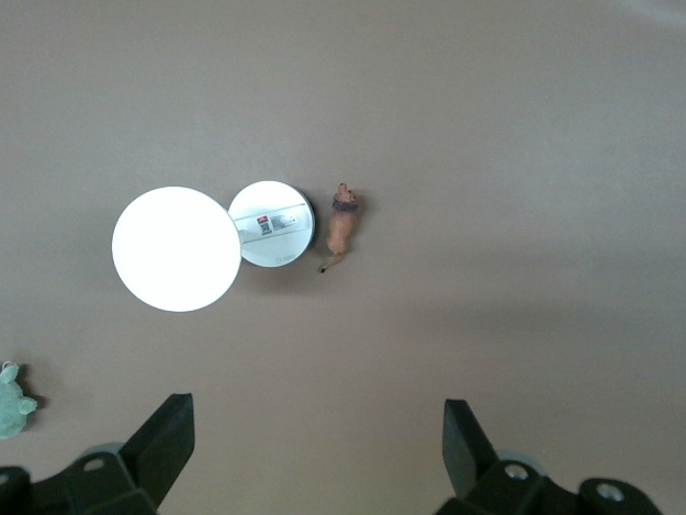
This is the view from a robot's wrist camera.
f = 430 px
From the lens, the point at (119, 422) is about 656 millimeters away.
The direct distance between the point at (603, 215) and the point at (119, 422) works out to 788 millimeters.
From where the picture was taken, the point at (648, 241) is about 604 millimeters away.
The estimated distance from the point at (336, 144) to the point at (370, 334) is 278 millimeters.
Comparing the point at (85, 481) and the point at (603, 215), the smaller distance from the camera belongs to the point at (85, 481).
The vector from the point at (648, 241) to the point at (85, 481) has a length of 715 millimeters.
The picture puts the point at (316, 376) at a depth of 639 millimeters.
